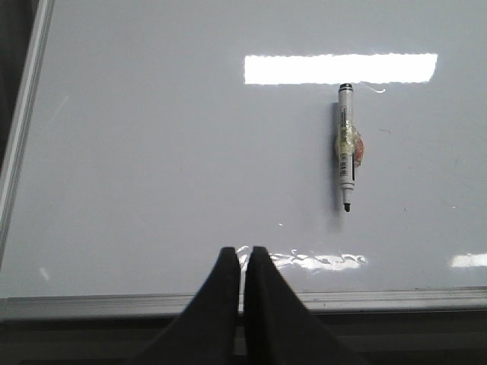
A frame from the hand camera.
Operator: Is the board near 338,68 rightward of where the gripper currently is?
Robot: yep
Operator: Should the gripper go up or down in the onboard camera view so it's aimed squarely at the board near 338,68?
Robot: up
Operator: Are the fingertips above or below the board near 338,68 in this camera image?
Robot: below
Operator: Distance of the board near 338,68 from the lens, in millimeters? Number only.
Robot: 435
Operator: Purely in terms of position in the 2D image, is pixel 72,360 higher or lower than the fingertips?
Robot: lower
